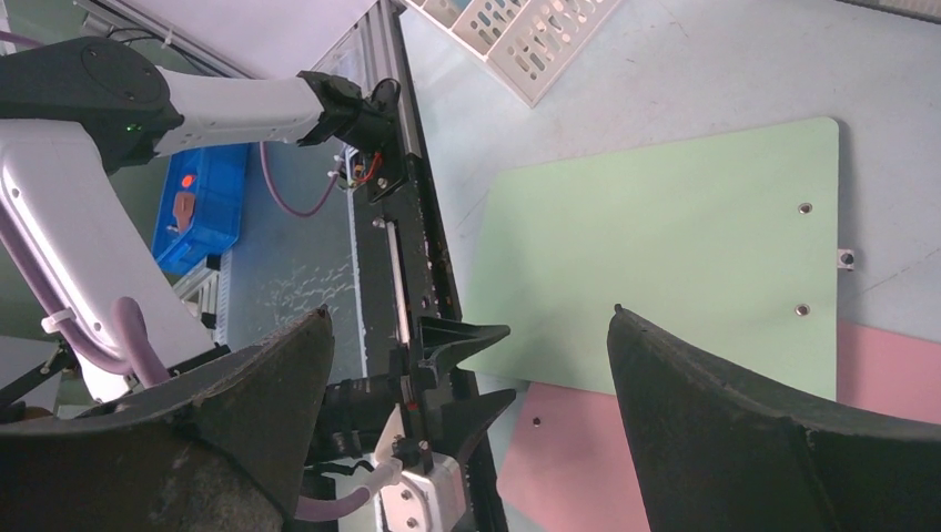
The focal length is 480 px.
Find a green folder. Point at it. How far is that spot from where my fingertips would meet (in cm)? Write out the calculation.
Where the fingertips would meet: pixel (469, 320), depth: about 14.9 cm
Green folder: pixel (680, 229), depth: about 38.6 cm
Forward = object depth - fingertip depth = 38.6 - 14.9 = 23.7 cm
Right of the fingertips: about 16.9 cm
Down from the fingertips: about -4.6 cm
Distance = sqrt(forward^2 + right^2 + down^2) = sqrt(23.7^2 + 16.9^2 + (-4.6)^2) = 29.5 cm
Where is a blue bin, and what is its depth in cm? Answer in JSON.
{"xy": [213, 165], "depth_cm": 90.4}
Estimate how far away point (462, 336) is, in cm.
40.0
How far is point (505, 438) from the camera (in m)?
0.431
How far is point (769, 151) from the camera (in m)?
0.359
